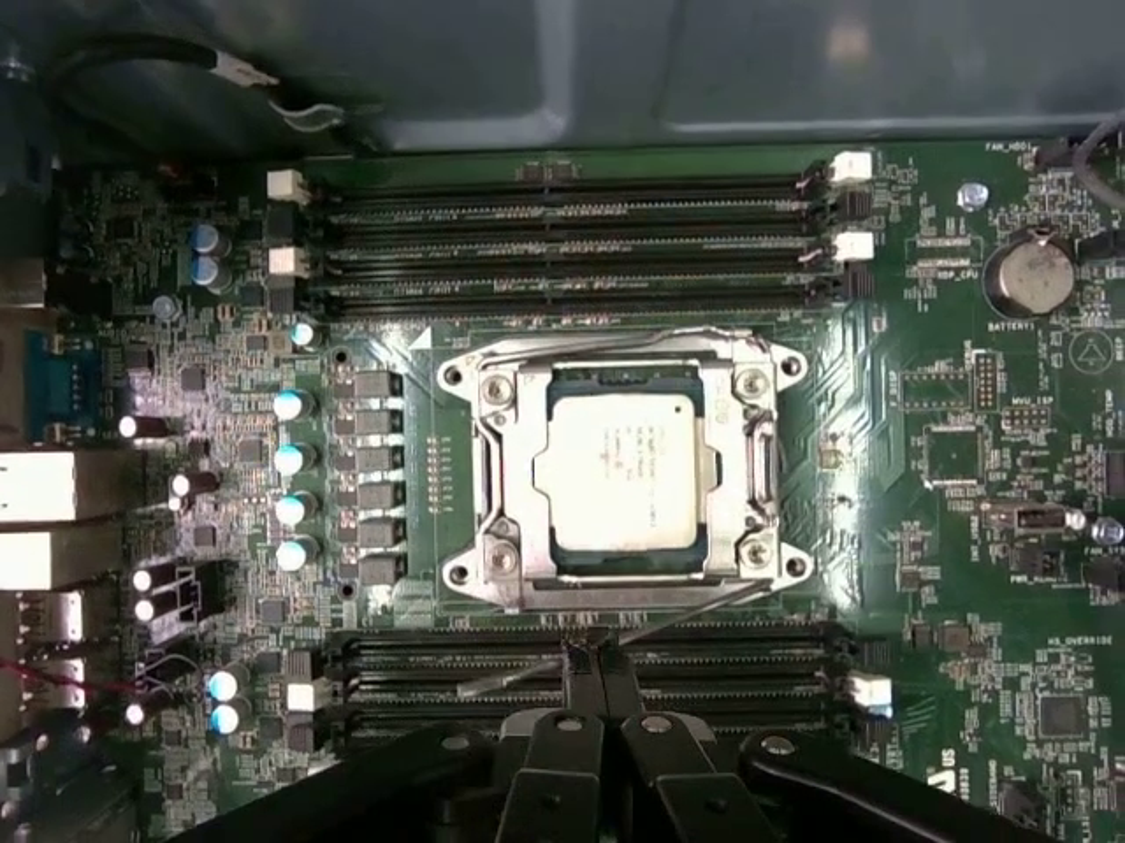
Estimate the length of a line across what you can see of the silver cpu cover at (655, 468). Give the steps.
True span ~ 8.2 cm
Opposite edges: (477, 474), (777, 464)
Apparent span = sqrt((777 - 477)**2 + (474 - 464)**2) = 300 px
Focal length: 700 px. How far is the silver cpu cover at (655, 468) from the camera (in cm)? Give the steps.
Distance from the camera = focal length * true span / apparent span = 700 * 8.2 / 300 = 19.1 cm
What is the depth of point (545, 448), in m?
0.19
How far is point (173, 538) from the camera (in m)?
0.20
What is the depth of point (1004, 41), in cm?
14.9
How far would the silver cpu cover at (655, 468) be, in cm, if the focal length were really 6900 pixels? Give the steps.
Distance from the camera = focal length * true span / apparent span = 6900 * 8.2 / 300 = 188.6 cm
